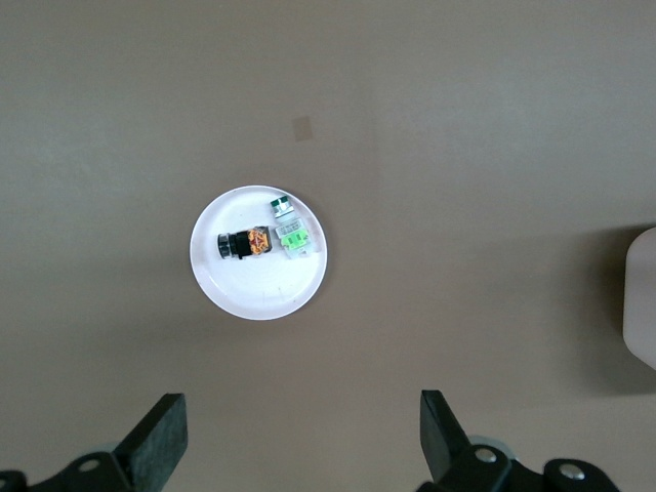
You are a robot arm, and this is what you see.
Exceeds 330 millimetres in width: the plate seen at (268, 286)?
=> no
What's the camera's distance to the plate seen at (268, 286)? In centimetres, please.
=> 56.0
